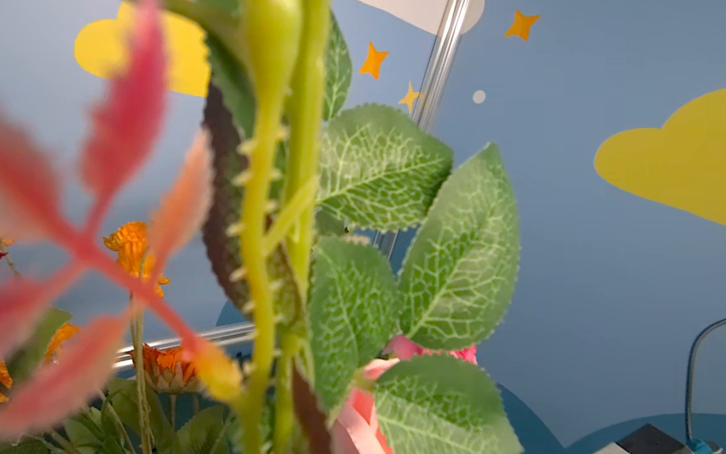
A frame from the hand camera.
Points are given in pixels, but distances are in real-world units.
* **Euclidean the spot at pixel <483, 45>–the spot at pixel <541, 105>:** 0.161 m
* **line length the spot at pixel <25, 40> to the spot at pixel <19, 16>:** 0.023 m
* **more distant of the spot at pixel <617, 248> / the spot at pixel <246, 296>:** The spot at pixel <617, 248>
* **sensor-to-spot at pixel <19, 16> distance:** 0.394 m
* **distance the spot at pixel <556, 279> to the spot at pixel <246, 296>:** 0.825 m
* **closer to camera (the spot at pixel <25, 40> vs the spot at pixel <541, 105>):** The spot at pixel <25, 40>
* **the spot at pixel <556, 279> depth (from camera):** 0.825 m
